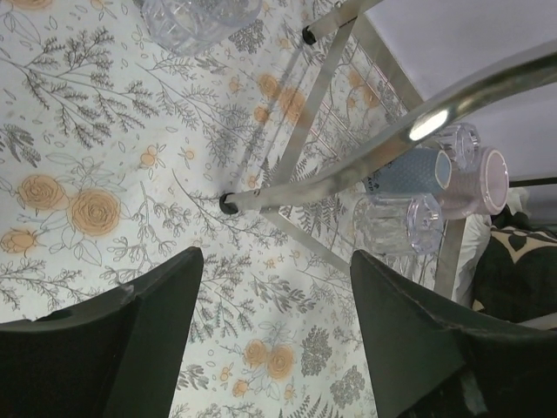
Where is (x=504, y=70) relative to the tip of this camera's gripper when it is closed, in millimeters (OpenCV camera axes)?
(121, -94, 26)

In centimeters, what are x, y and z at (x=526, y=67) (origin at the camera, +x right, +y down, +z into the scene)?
(12.5, -7.4, 16.9)

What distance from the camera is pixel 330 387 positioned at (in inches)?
17.62

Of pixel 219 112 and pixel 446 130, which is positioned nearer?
pixel 219 112

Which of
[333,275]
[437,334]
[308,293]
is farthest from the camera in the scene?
[333,275]

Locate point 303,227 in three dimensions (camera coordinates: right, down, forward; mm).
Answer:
(29, 18, 430)

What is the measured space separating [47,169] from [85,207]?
0.040 metres

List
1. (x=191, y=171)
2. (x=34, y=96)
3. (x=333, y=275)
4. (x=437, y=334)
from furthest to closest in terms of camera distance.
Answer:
(x=333, y=275), (x=191, y=171), (x=34, y=96), (x=437, y=334)

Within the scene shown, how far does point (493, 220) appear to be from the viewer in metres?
0.763

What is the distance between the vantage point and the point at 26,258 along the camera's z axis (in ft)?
0.818

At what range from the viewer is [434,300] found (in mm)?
89

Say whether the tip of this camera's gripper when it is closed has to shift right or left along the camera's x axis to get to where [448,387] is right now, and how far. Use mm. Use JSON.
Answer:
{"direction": "right", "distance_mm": 36}

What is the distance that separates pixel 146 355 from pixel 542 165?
87.1cm

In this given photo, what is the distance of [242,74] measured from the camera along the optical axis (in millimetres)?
380

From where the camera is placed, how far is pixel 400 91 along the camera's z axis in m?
0.488

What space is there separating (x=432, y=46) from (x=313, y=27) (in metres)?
0.262

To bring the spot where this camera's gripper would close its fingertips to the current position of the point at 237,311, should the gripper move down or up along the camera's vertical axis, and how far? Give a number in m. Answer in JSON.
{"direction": "down", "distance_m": 0.086}

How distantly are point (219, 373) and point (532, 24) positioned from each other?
0.623 m

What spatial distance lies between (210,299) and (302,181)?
16.3 centimetres

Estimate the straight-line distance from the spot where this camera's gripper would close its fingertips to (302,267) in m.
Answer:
0.282

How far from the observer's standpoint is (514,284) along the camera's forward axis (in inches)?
24.31

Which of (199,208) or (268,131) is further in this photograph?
(268,131)

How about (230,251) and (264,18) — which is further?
(264,18)

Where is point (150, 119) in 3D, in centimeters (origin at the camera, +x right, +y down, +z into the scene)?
(-12.0, -8.7, 31.2)

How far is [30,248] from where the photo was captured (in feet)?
0.822

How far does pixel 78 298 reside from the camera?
0.883ft

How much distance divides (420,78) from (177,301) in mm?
675
